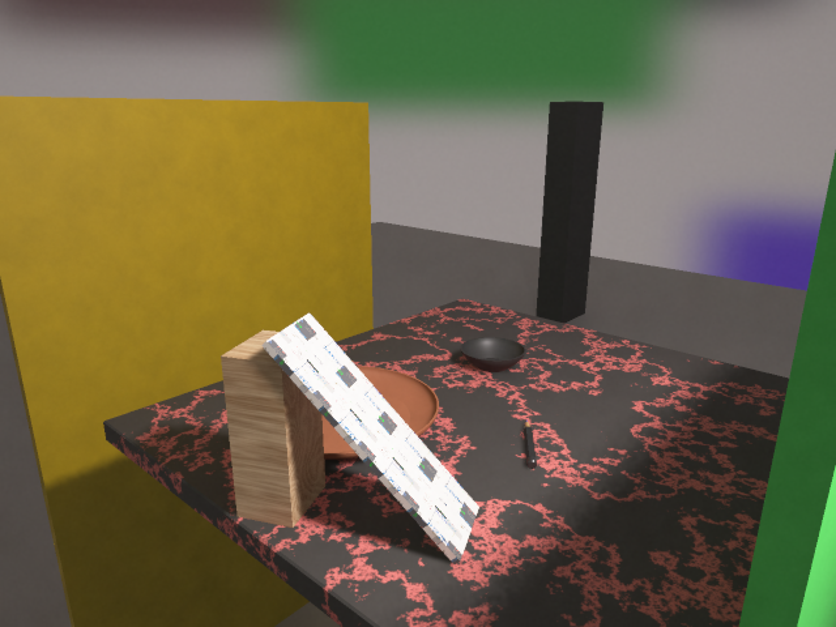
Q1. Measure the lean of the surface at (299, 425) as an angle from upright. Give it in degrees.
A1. 0

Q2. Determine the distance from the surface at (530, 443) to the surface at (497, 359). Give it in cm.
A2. 27.2

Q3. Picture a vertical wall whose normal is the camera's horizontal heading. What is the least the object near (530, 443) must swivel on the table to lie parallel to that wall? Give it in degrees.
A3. 84

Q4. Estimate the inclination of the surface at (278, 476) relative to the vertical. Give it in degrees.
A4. 0

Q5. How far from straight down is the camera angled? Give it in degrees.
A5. 72

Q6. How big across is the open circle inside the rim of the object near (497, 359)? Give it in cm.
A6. 9.5

